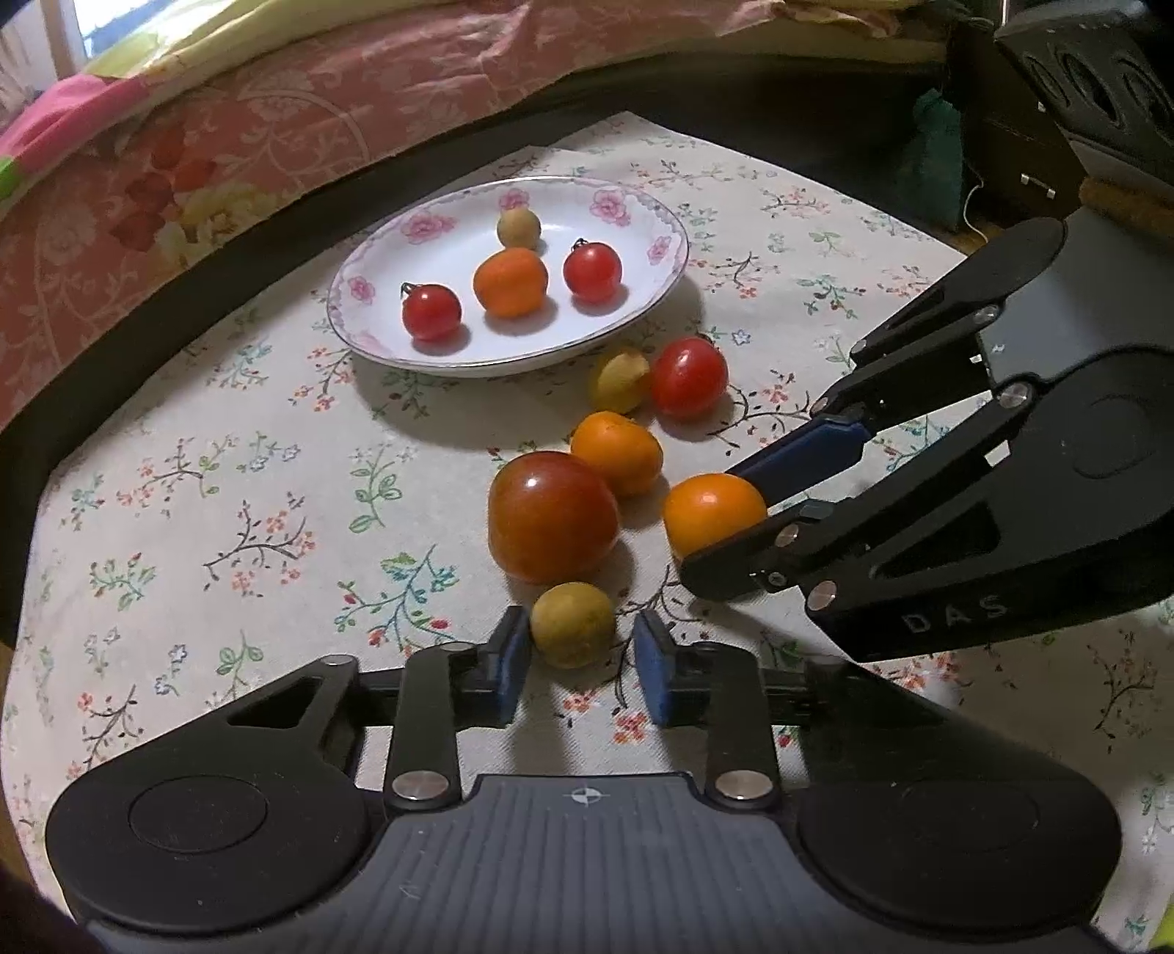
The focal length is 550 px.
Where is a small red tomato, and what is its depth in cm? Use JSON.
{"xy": [690, 376], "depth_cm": 20.0}
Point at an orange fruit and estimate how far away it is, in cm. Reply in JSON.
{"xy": [511, 279], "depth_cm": 23.3}
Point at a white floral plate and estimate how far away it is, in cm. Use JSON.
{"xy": [446, 236], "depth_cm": 29.0}
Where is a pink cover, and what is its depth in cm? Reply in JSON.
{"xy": [246, 173], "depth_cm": 24.5}
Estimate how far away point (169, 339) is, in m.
0.267
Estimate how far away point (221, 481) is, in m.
0.215
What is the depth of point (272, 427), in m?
0.231
